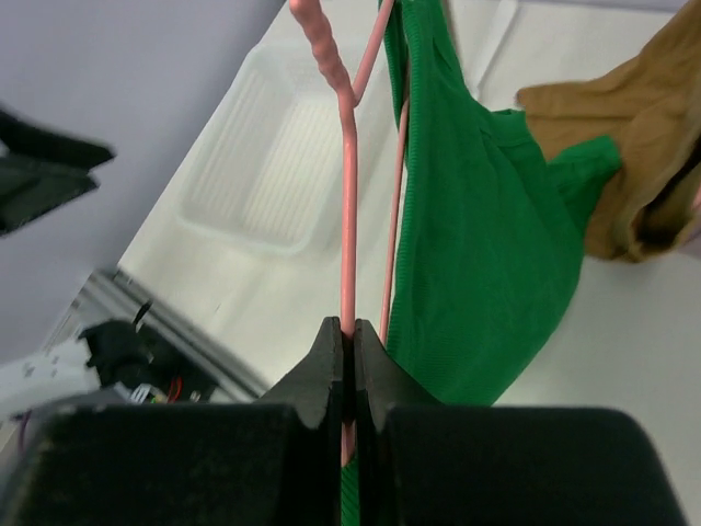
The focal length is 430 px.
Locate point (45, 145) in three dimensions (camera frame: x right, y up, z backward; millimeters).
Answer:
(-272, 108, -372)

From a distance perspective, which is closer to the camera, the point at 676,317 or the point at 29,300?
the point at 676,317

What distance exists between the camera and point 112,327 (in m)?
0.598

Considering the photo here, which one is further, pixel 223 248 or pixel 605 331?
pixel 223 248

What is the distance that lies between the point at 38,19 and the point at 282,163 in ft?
1.335

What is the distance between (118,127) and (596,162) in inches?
30.89

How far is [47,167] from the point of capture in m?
0.316

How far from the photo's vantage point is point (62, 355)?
549mm

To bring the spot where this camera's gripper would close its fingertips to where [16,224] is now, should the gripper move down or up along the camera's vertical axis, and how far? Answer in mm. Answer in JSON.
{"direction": "up", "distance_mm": 52}

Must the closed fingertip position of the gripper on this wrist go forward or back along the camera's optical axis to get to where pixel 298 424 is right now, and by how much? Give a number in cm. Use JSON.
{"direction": "back", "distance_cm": 10.9}

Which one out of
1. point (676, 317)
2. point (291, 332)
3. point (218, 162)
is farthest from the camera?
point (218, 162)

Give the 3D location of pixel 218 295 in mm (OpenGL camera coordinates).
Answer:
(-226, -46, -710)

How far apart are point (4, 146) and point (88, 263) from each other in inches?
21.48

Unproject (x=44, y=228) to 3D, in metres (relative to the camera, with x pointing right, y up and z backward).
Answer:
(-0.552, 0.070, -0.754)

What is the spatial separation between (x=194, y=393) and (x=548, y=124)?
64.5cm

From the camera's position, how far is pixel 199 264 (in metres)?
0.748

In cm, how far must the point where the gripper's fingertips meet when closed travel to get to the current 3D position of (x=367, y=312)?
45.2

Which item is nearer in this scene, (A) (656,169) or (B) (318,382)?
(B) (318,382)

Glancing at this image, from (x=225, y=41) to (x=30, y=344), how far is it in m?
0.714

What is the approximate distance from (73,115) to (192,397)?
51.1cm

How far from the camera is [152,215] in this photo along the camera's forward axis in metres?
0.841

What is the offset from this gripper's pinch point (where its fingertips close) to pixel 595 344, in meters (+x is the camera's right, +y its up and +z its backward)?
(0.273, -0.067, -0.331)

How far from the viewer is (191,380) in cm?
66.6

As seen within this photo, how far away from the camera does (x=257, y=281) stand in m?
0.688

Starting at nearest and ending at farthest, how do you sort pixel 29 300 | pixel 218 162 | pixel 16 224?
pixel 16 224
pixel 218 162
pixel 29 300

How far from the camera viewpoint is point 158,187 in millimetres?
896

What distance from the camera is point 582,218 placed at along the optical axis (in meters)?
0.505
